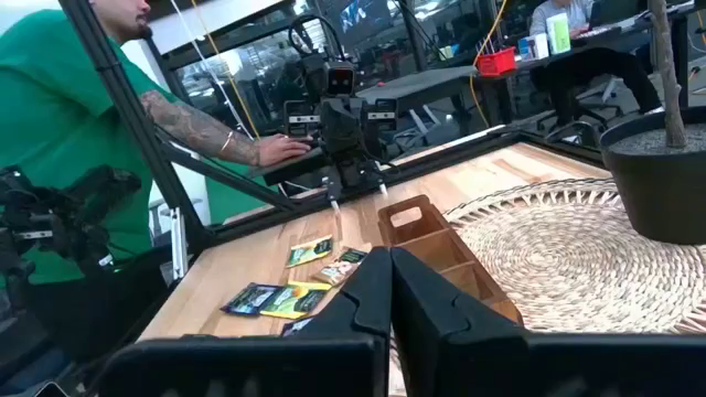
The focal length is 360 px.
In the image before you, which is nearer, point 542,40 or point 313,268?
point 313,268

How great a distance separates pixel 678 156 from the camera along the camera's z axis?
0.287 metres

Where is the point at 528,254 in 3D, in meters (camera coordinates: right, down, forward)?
(0.184, 0.059, 0.390)

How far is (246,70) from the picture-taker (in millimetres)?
3810

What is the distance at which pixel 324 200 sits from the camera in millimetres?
785

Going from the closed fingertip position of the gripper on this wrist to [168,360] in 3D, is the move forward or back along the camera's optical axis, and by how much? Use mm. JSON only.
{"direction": "back", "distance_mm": 75}

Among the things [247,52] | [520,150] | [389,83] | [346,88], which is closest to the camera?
[346,88]

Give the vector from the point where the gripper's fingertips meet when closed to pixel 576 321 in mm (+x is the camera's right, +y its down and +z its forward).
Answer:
(166, 81, 181)

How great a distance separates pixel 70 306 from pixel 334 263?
65.4cm

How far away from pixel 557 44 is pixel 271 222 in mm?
2271

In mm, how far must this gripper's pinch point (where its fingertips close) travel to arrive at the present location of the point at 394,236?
357

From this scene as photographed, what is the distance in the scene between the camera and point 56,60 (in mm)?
672

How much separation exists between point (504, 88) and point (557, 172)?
255.3cm

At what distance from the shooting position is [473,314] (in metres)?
0.065

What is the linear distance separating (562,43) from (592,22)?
15.65 inches

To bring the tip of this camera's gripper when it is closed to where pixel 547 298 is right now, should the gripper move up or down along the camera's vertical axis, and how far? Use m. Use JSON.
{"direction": "down", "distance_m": 0.071}

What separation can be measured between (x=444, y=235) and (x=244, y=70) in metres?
3.936

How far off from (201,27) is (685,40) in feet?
14.009

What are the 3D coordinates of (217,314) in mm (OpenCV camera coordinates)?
(-200, 161, 498)

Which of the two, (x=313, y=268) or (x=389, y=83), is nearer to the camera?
(x=313, y=268)

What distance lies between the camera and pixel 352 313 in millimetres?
65

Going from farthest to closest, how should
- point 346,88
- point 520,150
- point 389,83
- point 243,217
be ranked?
point 389,83 > point 243,217 > point 520,150 > point 346,88

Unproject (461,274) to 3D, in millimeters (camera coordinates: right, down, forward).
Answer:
(92, 68, 327)

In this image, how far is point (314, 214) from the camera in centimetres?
75.2

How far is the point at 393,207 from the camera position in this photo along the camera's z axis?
0.466m

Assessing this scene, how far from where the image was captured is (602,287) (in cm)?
31.4
